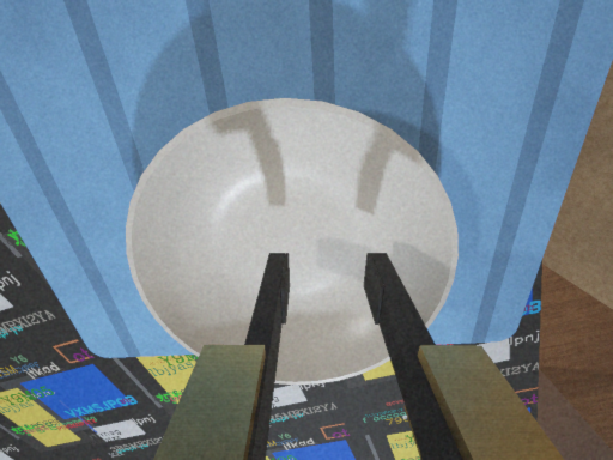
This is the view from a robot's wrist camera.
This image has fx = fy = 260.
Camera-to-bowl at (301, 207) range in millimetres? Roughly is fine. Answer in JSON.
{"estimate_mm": 160}
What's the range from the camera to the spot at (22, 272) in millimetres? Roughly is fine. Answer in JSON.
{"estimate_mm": 190}
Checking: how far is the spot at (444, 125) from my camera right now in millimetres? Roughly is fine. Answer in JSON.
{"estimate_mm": 142}
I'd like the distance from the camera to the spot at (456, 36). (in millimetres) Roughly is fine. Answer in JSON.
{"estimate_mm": 125}
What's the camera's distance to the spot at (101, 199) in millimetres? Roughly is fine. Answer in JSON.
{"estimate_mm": 164}
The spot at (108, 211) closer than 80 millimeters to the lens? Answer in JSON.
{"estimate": false}
